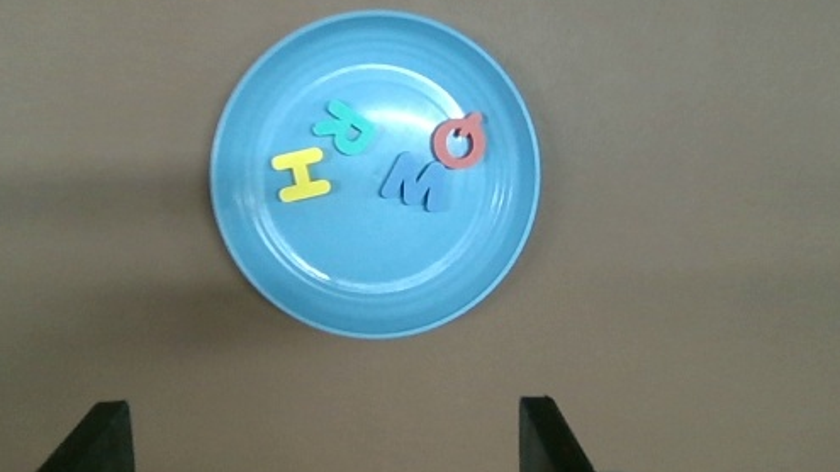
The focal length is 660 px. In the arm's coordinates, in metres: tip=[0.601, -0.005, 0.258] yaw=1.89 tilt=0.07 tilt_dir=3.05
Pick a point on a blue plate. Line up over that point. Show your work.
Blue plate: at (375, 216)
Going straight down, the gripper lands at: (338, 241)
Gap right in the picture ~ 0.024 m
Gap up in the picture ~ 0.015 m
Picture right, in the arm's axes = (cos(yaw), sin(yaw)) = (cos(1.89), sin(1.89)) = (-0.314, 0.949)
Picture up, in the arm's axes = (-sin(yaw), cos(yaw)) = (-0.949, -0.314)
Move = gap right * picture right + gap up * picture up = 0.024 * (-0.314, 0.949) + 0.015 * (-0.949, -0.314) = (-0.022, 0.018) m
New position = tip + move = (0.601, -0.005) + (-0.022, 0.018) = (0.579, 0.013) m
Distance to move = sqrt((-0.022)**2 + 0.018**2) = 0.028 m
Lined up to begin with (within 0.02 m)? 0.028 >= 0.02, so no
